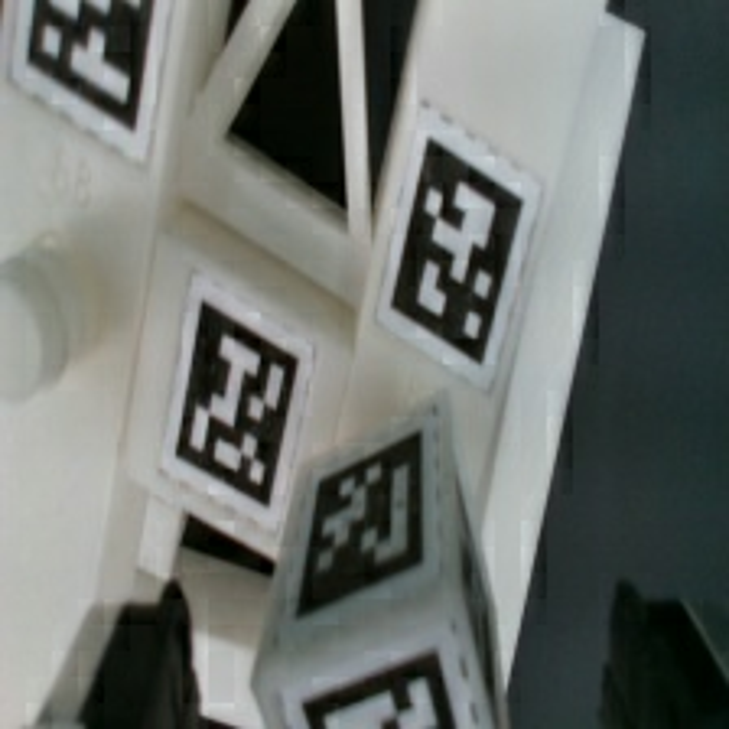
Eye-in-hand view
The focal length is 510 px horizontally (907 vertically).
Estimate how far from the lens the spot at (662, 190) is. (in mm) The spot at (662, 190) sits about 190 millimetres away.
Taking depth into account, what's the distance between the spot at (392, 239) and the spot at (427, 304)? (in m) Close to 0.011 metres.
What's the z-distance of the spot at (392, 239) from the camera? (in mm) It's about 103 millimetres away.
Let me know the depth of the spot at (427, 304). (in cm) The camera is 10.5 centimetres from the spot at (427, 304).
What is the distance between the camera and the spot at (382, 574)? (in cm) It's 7.6 centimetres away.
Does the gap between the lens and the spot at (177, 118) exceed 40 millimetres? Yes.
